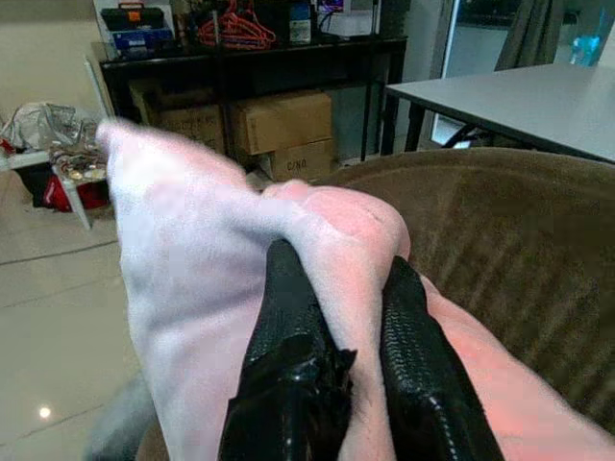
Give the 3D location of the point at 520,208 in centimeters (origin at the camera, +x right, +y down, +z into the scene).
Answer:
(29.1, -2.5, 52.7)

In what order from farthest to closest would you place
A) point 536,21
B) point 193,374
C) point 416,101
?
point 536,21 > point 416,101 > point 193,374

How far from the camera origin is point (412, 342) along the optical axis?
61mm

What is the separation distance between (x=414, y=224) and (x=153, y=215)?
0.532 metres

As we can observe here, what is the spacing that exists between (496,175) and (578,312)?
0.213m

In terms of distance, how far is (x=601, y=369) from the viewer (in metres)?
0.425

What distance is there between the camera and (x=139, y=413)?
2.160 ft

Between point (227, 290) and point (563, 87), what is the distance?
1.097 meters

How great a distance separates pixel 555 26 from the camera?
1547mm

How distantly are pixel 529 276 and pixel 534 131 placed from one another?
0.304m

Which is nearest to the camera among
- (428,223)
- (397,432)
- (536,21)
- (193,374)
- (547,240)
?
(397,432)

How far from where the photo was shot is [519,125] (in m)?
0.696

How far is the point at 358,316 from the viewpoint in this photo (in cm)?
6.1

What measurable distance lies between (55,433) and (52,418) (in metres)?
0.051

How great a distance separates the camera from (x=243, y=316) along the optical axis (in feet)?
0.371

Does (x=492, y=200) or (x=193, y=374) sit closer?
(x=193, y=374)

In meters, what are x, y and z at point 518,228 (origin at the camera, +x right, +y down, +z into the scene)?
(0.285, 0.001, 0.521)

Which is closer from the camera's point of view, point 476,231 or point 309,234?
point 309,234

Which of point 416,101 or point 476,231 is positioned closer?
point 476,231

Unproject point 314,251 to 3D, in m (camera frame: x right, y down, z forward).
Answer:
(0.001, 0.004, 0.069)

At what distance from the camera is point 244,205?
0.109 metres

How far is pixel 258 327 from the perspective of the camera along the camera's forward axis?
64mm

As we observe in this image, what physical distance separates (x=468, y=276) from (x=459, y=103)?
445 mm
